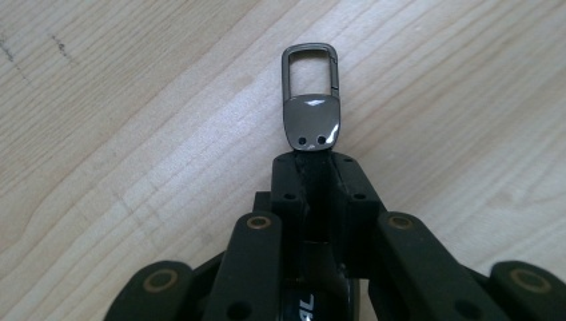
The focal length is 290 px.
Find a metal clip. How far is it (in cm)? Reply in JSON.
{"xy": [311, 110], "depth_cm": 9.1}
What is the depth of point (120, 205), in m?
0.127
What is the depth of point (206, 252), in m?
0.127
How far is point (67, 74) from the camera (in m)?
0.122
